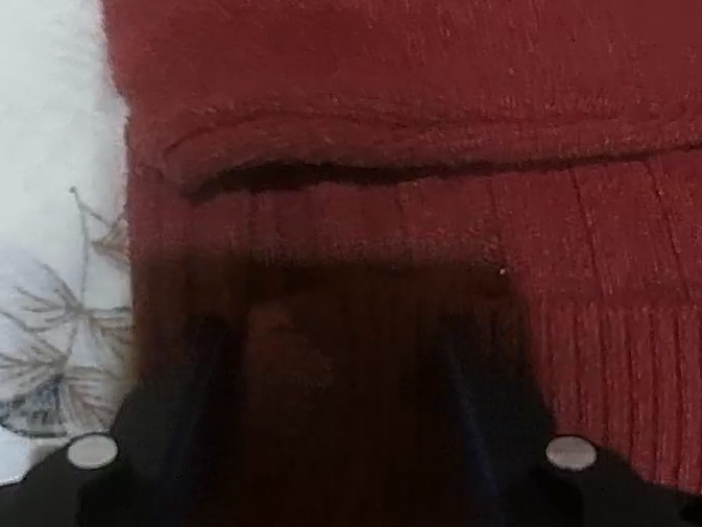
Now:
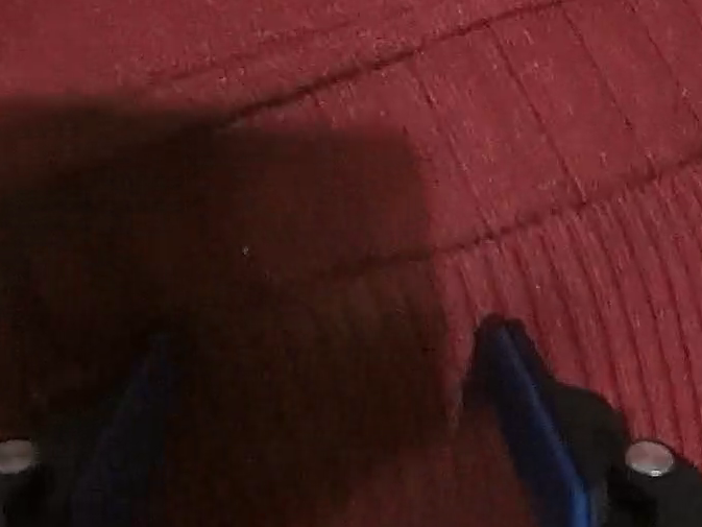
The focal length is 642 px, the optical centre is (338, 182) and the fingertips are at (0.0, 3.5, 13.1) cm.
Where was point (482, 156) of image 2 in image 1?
[693, 245]
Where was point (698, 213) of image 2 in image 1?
out of view
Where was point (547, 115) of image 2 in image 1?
out of view
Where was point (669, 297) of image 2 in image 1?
out of view
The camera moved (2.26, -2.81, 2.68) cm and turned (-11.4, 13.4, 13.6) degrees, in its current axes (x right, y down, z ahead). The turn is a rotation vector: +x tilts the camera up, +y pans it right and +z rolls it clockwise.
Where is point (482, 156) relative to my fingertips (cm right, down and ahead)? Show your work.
Match in image 1: (693, 245)
Lens distortion: large, but it has little effect on this depth
With the camera's turn undone = (693, 245) rotated by (11.4, -13.4, -13.6) degrees = (510, 56)
Parallax in y = 56 - 156 = -100 px
Pixels from centre = 56 - 182 = -126 px
Depth = (focal length * move down - pixels from centre * move ahead) / parallax = (642 * (-2.81) - (-126) * 2.68) / (-100) = (-1804.02 - (-337.68)) / (-100) = -1466.34 / (-100) = 14.7 cm
Right of the camera = (x - centre x) * depth / focal length = (482 - 338) * 14.7 / 642 = 3.3 cm
Down from the camera = (y - centre y) * depth / focal length = (156 - 182) * 14.7 / 642 = -0.6 cm
Offset = (right, down, depth) - fingertips = (3.3, -0.6, 14.7) - (0.0, 3.5, 13.1) = (3.3, -4.1, 1.6) cm
Is that point where the fingertips would close? no
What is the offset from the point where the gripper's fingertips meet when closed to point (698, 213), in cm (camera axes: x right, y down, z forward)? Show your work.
Match in image 1: out of view, so can't triangulate
Depth by eye: about 14.3 cm
Right of the camera: about 9.1 cm
Down from the camera: about 0.8 cm
Offset = (right, down, depth) - fingertips = (9.1, 0.8, 14.3) - (0.0, 3.5, 13.1) = (9.1, -2.7, 1.2) cm
Is that point where the fingertips would close? no
